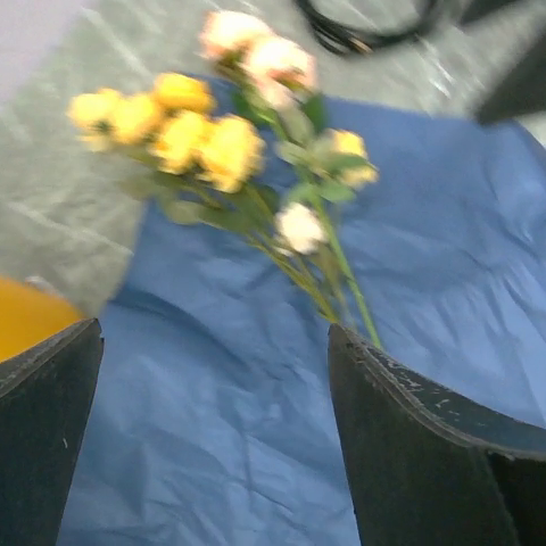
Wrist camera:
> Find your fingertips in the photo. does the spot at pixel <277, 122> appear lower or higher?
higher
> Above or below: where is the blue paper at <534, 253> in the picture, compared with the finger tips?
above
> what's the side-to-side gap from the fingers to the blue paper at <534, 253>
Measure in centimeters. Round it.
28 right
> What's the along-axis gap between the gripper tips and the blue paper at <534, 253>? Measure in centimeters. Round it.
22
